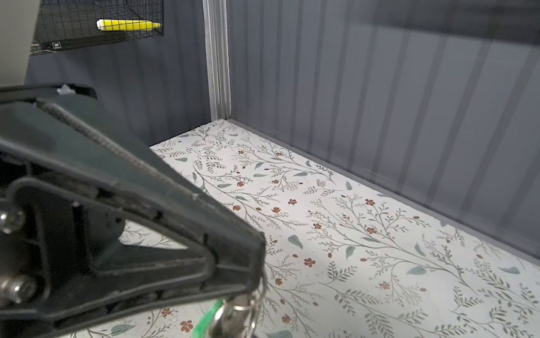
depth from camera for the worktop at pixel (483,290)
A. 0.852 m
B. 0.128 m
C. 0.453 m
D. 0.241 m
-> C
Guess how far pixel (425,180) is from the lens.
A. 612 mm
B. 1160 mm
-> A
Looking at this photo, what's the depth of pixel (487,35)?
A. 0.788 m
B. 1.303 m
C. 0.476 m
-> C
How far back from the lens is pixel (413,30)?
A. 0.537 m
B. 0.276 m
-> A
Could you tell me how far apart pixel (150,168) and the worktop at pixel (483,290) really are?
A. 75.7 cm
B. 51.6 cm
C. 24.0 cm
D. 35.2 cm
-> B
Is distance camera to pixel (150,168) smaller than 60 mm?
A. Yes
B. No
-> B
